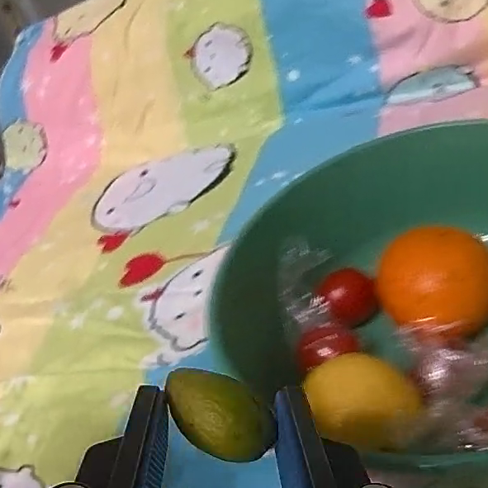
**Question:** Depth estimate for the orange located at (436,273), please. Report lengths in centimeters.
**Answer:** 21.9 centimeters or so.

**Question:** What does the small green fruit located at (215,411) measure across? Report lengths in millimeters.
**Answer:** It measures about 19 millimeters.

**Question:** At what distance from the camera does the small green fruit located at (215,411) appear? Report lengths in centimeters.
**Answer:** Somewhere near 11.7 centimeters.

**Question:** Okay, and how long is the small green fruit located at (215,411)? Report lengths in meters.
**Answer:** I'd guess 0.030 meters.

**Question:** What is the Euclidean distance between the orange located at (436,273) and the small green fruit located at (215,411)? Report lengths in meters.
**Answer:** Just about 0.147 meters.

